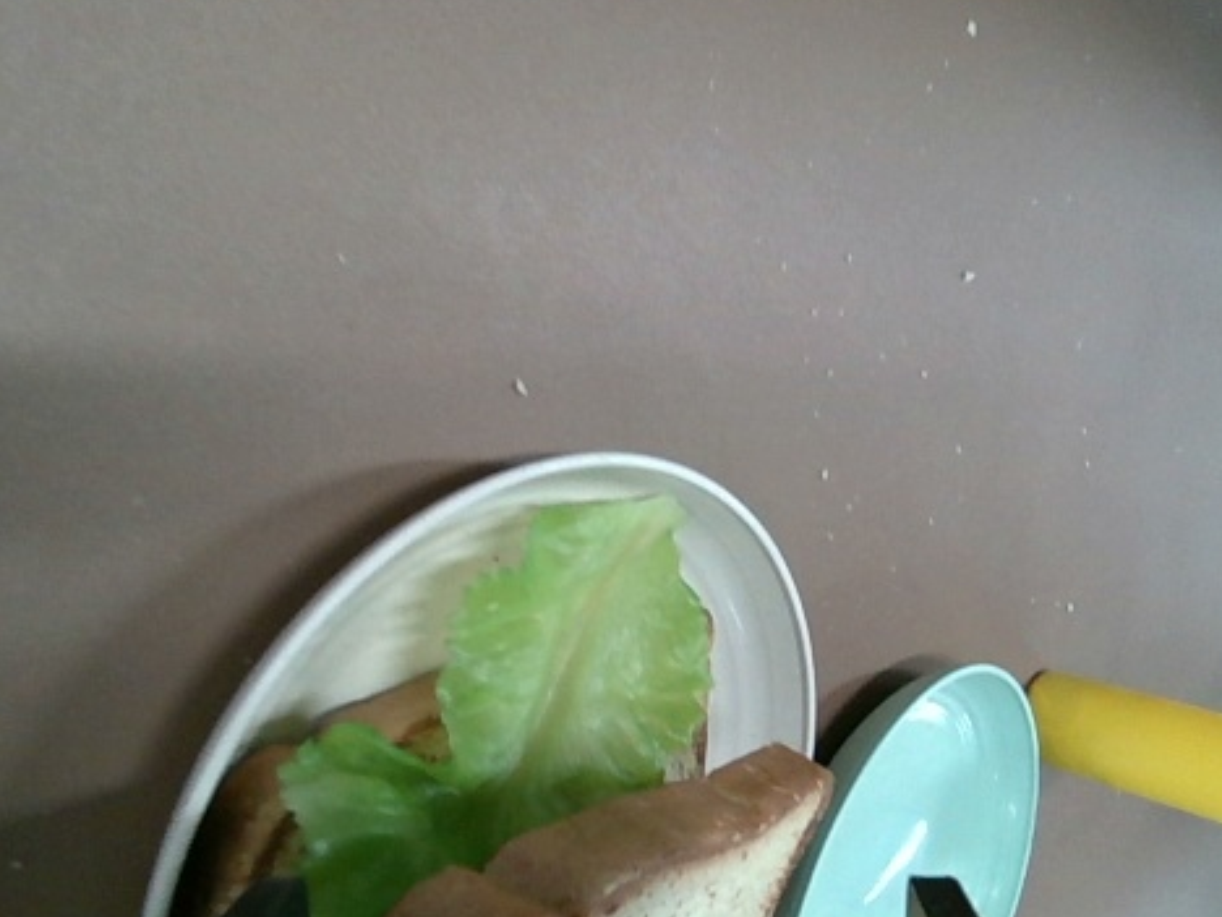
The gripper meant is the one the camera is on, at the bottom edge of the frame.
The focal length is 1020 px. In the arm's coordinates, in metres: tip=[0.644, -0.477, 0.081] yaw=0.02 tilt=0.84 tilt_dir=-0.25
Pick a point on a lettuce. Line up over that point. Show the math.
Lettuce: at (575, 680)
Going straight down, the gripper lands at: (611, 897)
Gap right in the picture ≈ 0.044 m (measured in the arm's xy plane; from this camera angle, the point appears left of the landing spot)
Gap up in the picture ≈ 0.004 m
Picture right, in the arm's axes = (cos(yaw), sin(yaw)) = (cos(0.02), sin(0.02)) = (1.000, 0.020)
Picture up, in the arm's axes = (-sin(yaw), cos(yaw)) = (-0.020, 1.000)
Move = gap right * picture right + gap up * picture up = 0.044 * (1.000, 0.020) + 0.004 * (-0.020, 1.000) = (0.044, 0.005) m
Target = tip + move = (0.644, -0.477) + (0.044, 0.005) = (0.688, -0.472) m
Distance to move = sqrt(0.044^2 + 0.005^2) = 0.044 m
Lined up before the move (within 0.02 m)? 0.044 >= 0.02, so no
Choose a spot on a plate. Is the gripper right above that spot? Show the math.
Plate: at (372, 633)
Going straight down, the gripper lands at: (611, 897)
Gap right in the picture ≈ 0.005 m (measured in the arm's xy plane; from this camera angle, the point appears left of the landing spot)
Gap up in the picture ≈ 0.023 m
Picture right, in the arm's axes = (cos(yaw), sin(yaw)) = (cos(0.02), sin(0.02)) = (1.000, 0.020)
Picture up, in the arm's axes = (-sin(yaw), cos(yaw)) = (-0.020, 1.000)
Move = gap right * picture right + gap up * picture up = 0.005 * (1.000, 0.020) + 0.023 * (-0.020, 1.000) = (0.005, 0.023) m
Target = tip + move = (0.644, -0.477) + (0.005, 0.023) = (0.649, -0.454) m
Distance to move = sqrt(0.005^2 + 0.023^2) = 0.024 m
Lined up (within 0.02 m)? 0.024 >= 0.02, so no
